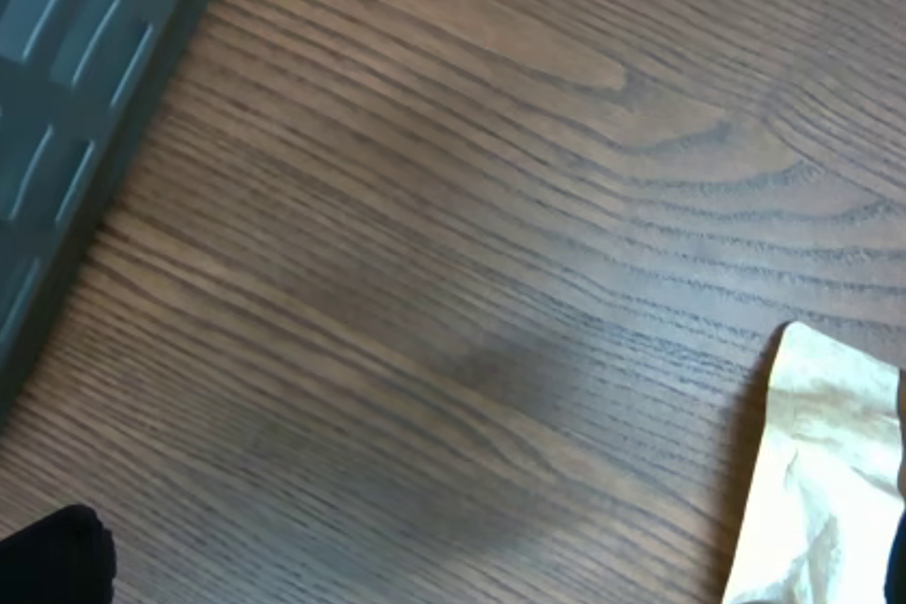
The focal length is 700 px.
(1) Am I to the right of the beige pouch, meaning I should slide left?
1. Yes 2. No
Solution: 2
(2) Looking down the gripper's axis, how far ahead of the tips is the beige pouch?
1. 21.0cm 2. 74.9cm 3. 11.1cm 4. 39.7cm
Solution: 3
